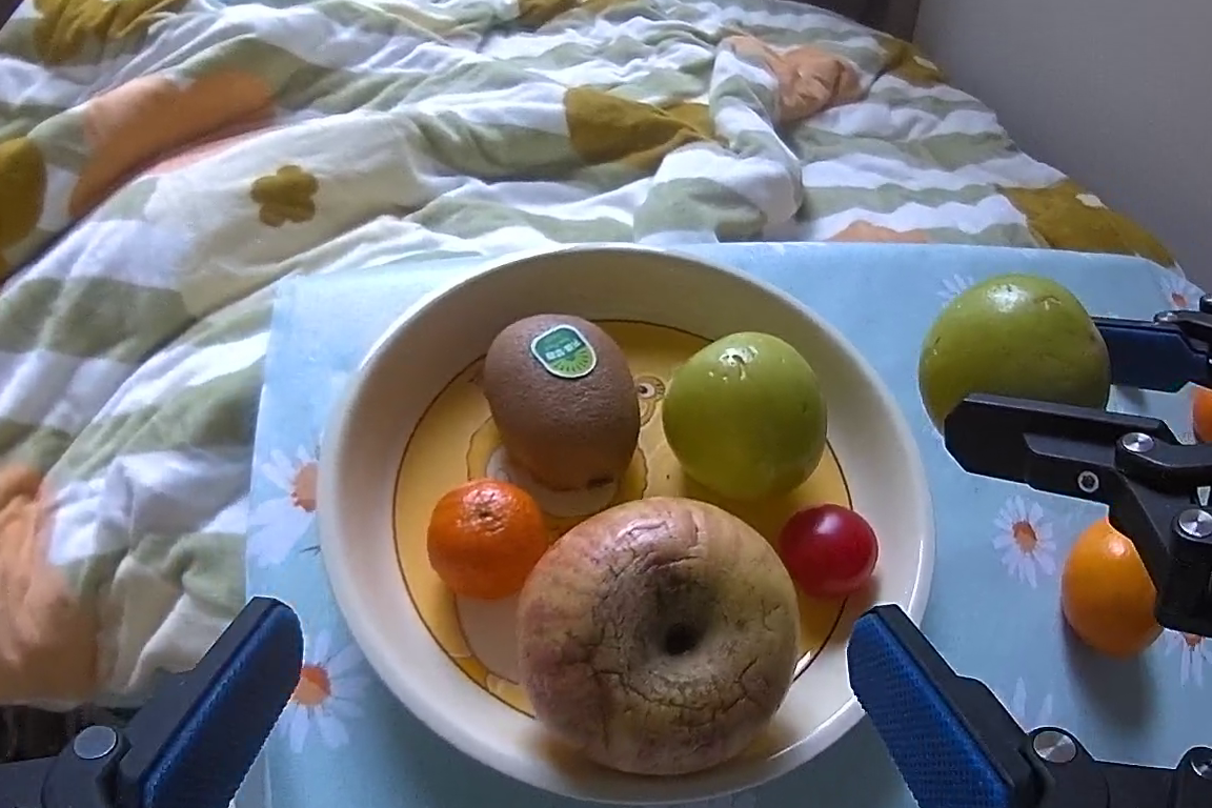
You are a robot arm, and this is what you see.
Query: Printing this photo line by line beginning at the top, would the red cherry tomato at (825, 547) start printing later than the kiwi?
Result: Yes.
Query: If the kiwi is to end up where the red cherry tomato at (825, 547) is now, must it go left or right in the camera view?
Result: Right.
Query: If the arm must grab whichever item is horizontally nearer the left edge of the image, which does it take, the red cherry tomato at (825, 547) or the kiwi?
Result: The kiwi.
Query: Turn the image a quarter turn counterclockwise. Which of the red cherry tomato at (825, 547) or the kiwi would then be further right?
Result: The red cherry tomato.
